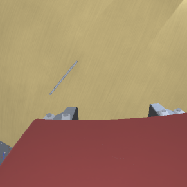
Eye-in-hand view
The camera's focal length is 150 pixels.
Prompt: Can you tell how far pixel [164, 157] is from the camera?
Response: 4.5 cm, roughly.

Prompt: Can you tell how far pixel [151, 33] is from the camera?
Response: 19.8 cm, roughly.

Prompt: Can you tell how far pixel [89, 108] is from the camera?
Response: 24.7 cm, roughly.

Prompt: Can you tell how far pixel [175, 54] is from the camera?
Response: 20.6 cm, roughly.

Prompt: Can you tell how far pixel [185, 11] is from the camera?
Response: 18.0 cm, roughly.

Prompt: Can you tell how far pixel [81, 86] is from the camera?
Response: 23.5 cm, roughly.

